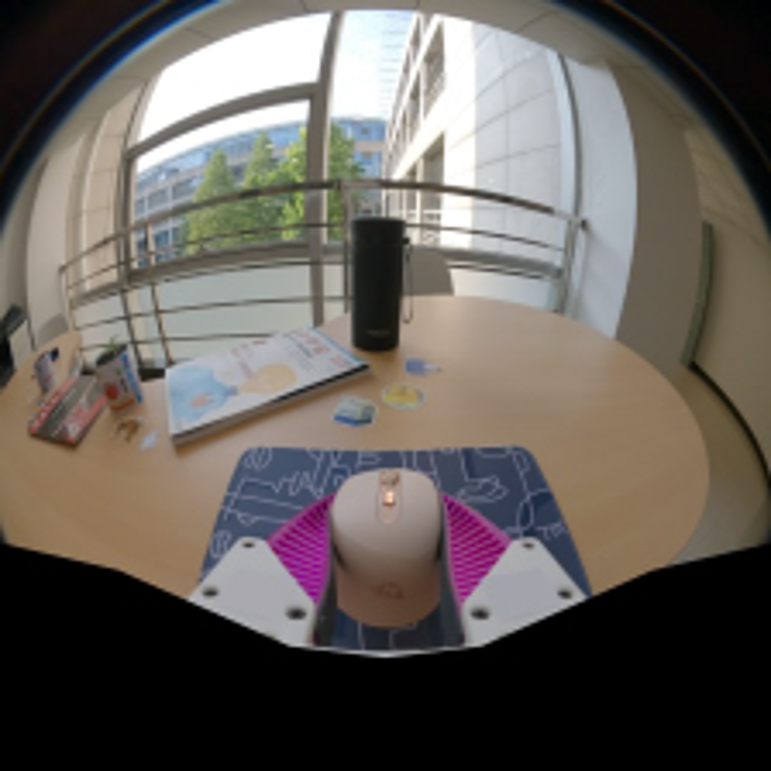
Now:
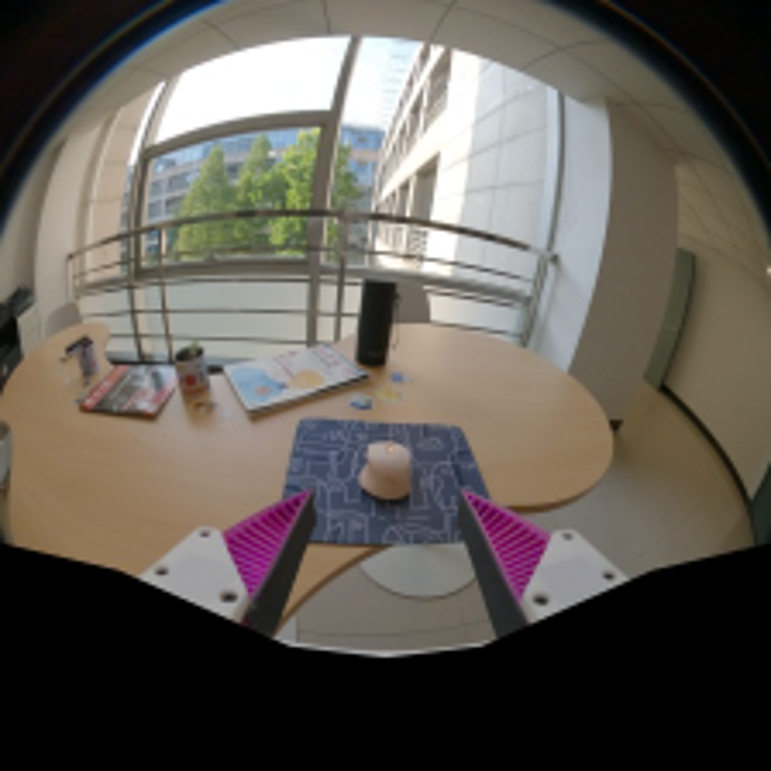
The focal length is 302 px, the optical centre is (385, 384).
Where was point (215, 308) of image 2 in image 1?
[210, 303]
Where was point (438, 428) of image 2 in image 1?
[491, 455]
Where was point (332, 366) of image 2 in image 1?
[313, 355]
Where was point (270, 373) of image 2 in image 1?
[219, 373]
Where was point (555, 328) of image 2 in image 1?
[593, 302]
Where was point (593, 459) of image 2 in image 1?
[694, 474]
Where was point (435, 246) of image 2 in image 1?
[451, 215]
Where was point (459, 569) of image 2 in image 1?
hidden
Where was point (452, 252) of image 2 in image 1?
[470, 222]
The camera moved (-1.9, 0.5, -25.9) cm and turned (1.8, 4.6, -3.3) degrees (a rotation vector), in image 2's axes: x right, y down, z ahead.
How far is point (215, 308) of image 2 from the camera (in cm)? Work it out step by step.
In image 1: (210, 303)
Lens distortion: too large to triangulate
Depth ≈ 176.8 cm
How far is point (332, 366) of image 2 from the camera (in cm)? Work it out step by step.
In image 1: (313, 355)
Lens distortion: small
Without the rotation = (313, 355) rotated by (-1.8, -4.6, 3.3) degrees = (289, 359)
Parallax in x = 289 - 332 = -43 px
Pixels from centre = 289 - 385 = -96 px
Depth = (focal length · move right - pixels from centre · move ahead) / parallax = (302 · (-1.9) - (-96) · (-25.9)) / (-43) = (-573.8 - 2486.4) / (-43) = -3060.2 / (-43) = 71.2 cm
